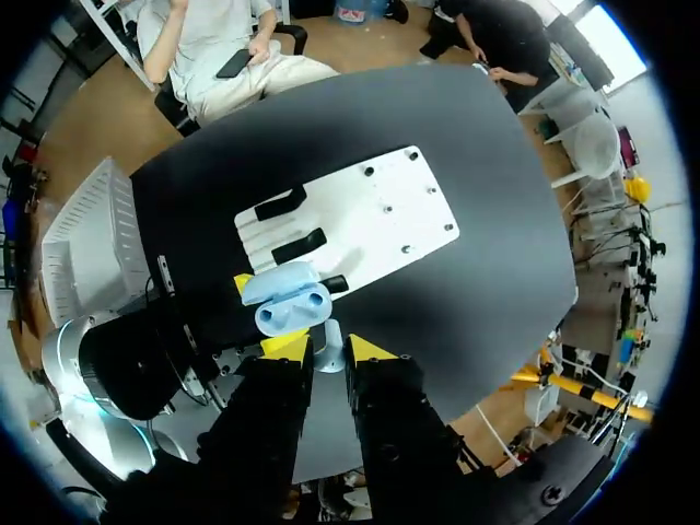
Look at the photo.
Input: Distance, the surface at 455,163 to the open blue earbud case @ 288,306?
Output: Around 362 millimetres
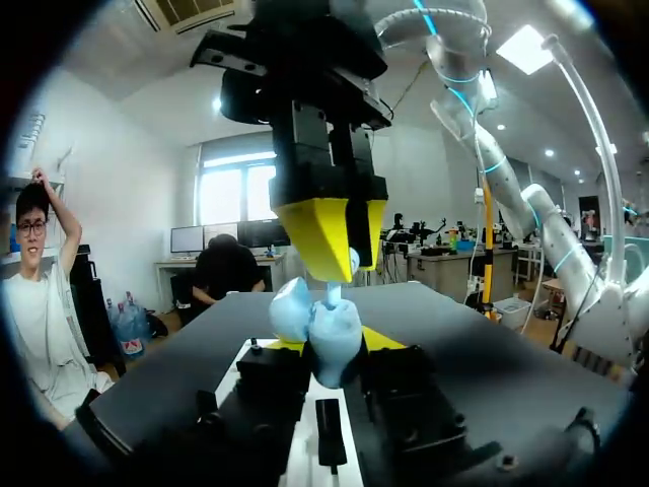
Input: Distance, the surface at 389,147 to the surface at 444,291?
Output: Around 2196 millimetres
